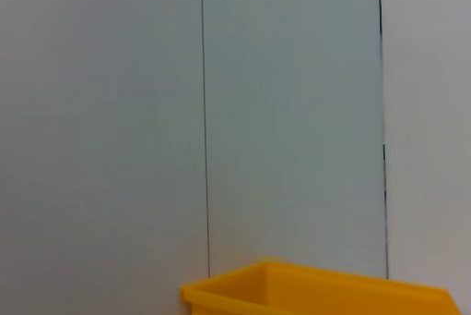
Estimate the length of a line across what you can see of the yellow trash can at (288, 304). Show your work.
Physical span ≈ 23.0 cm
Opposite edges: (185, 304), (455, 304)
Span in pixels = 455 - 185 = 270 px
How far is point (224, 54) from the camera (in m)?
0.56
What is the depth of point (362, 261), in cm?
78.8
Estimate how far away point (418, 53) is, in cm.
79.6
